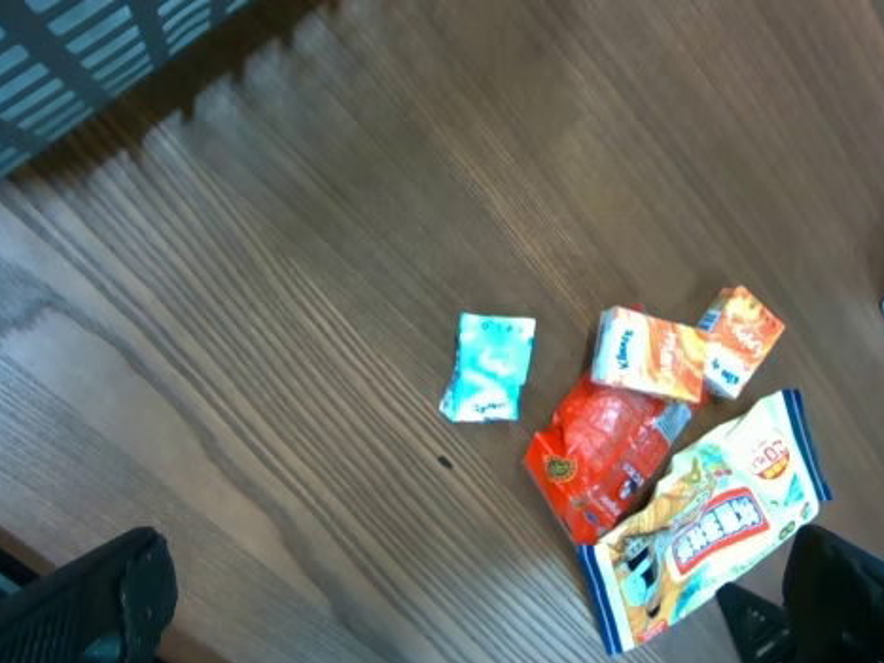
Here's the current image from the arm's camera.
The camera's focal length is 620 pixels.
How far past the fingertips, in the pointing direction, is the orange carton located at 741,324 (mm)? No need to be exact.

356

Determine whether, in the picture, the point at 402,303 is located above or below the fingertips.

above

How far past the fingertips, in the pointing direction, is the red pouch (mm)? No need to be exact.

282

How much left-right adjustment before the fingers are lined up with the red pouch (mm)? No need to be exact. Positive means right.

81

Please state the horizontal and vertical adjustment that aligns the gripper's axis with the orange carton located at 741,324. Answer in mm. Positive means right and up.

(199, -121)

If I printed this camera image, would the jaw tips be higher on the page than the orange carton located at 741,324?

no

